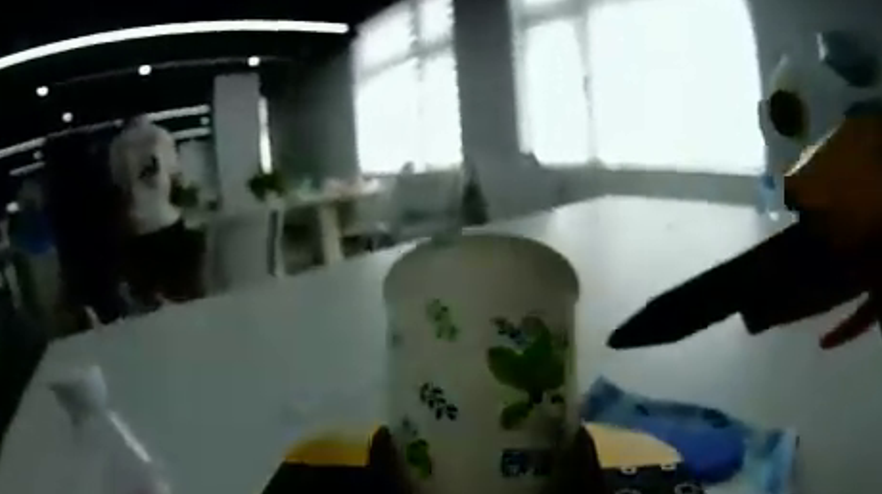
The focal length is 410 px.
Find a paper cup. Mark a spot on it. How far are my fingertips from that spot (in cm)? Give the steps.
Where the fingertips would meet: at (470, 414), depth ≈ 12.4 cm
Paper cup: at (482, 305), depth ≈ 10.6 cm
Ahead = object depth − fingertip depth = 10.6 − 12.4 = -1.8 cm
Right of the fingertips ≈ 0.4 cm
Down from the fingertips ≈ -3.8 cm
Distance = √(ahead² + right² + down²) = √((-1.8)² + 0.4² + (-3.8)²) = 4.2 cm
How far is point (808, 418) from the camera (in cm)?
28.1
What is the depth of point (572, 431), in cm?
10.0
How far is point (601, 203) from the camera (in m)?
1.820
